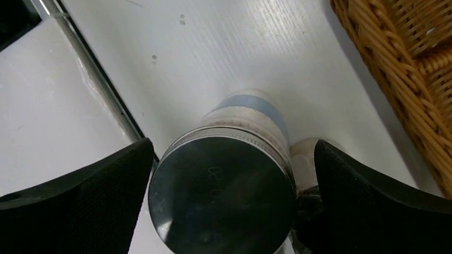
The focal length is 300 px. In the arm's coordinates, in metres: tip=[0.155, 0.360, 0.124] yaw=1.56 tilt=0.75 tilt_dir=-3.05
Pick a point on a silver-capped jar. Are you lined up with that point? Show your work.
Silver-capped jar: pixel (223, 191)
Going straight down, the gripper lands at: (232, 145)
Error right in the picture ~ 0.002 m
Error up in the picture ~ -0.007 m
Picture right, in the arm's axes = (cos(yaw), sin(yaw)) = (cos(1.56), sin(1.56)) = (0.011, 1.000)
Picture up, in the arm's axes = (-sin(yaw), cos(yaw)) = (-1.000, 0.011)
Move = error right * picture right + error up * picture up = 0.002 * (0.011, 1.000) + (-0.007) * (-1.000, 0.011) = (0.007, 0.002) m
New position = tip + move = (0.155, 0.360) + (0.007, 0.002) = (0.162, 0.362) m
Length of the move = sqrt(0.007**2 + 0.002**2) = 0.007 m
Lined up (within 0.02 m)? 0.007 < 0.02, so yes
